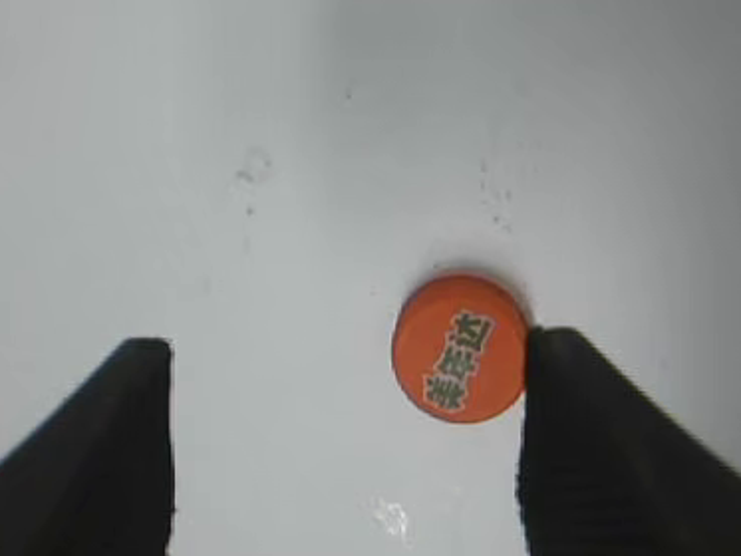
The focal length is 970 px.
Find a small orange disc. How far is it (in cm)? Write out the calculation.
Location: (461, 346)
Endpoints: (452, 421), (466, 271)
Size in the image = sqrt((466 - 452)^2 + (421 - 271)^2) = 151 px
Real size ≈ 3.3 cm
Depth = focal length * real size / size in the image = 970 * 3.3 / 151 = 21.2 cm
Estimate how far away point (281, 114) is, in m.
0.208
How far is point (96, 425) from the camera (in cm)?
9.3
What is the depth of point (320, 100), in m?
0.206
